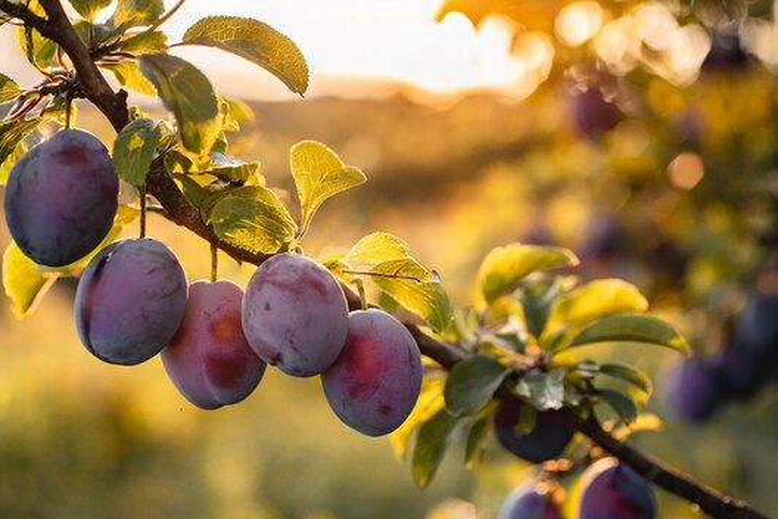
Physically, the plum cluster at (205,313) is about 0.16m in length.
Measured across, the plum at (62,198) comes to 0.04m.
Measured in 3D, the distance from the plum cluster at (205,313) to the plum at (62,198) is 0.07m.
